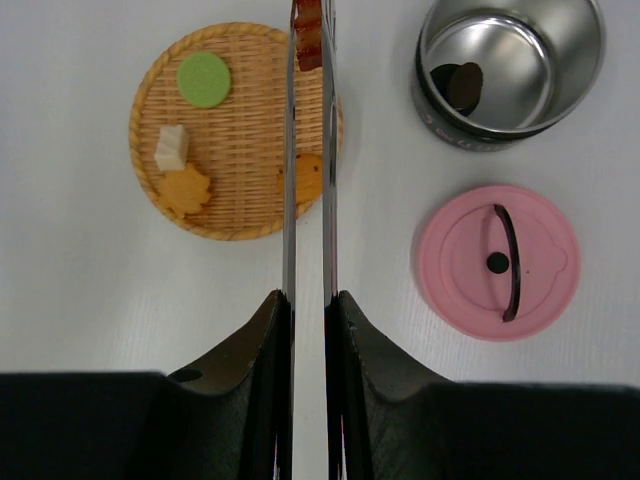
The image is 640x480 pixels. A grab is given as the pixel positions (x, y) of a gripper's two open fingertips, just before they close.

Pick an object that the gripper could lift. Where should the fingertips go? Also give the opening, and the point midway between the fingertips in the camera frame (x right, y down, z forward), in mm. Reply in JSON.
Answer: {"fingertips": [[469, 303], [530, 232]], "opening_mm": 70, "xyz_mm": [135, 19, 292]}

